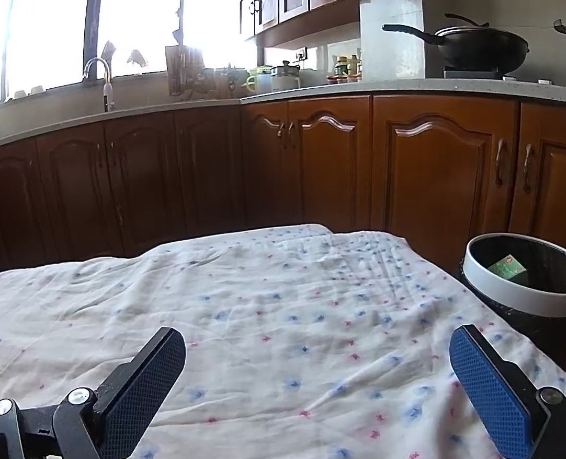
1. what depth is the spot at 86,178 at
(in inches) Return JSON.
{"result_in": 51.6}
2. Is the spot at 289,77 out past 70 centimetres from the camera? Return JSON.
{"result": true}
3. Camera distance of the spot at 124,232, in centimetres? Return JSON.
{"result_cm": 147.5}
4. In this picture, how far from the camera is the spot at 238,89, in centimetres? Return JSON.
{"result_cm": 193.0}
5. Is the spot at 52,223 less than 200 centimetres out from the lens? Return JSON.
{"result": true}
